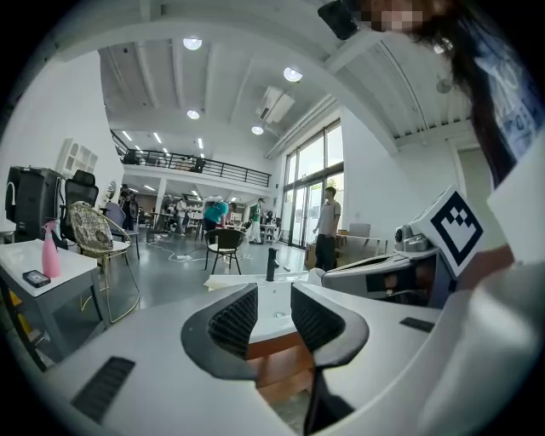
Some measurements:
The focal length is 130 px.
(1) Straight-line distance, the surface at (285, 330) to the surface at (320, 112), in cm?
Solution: 492.1 centimeters
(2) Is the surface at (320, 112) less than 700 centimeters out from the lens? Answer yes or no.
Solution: yes
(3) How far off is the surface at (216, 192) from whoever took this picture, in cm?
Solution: 559.6 centimeters
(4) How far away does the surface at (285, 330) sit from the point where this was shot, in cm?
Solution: 30.5 centimeters
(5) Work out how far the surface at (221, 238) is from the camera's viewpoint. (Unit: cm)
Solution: 143.4 centimeters
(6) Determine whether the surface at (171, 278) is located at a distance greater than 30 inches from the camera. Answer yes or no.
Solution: yes
